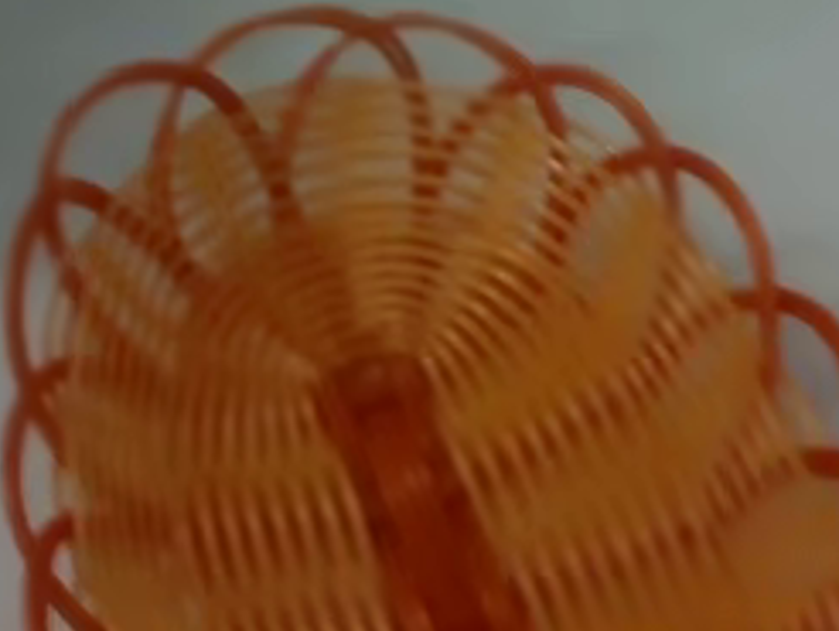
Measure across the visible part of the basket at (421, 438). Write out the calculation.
Real size ~ 12.2 cm
Opposite edges: (27, 593), (786, 286)
Size in the image = sqrt((786 - 27)**2 + (593 - 286)**2) = 819 px
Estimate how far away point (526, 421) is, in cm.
34.3
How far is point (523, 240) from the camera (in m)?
0.36
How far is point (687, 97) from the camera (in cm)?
39.6
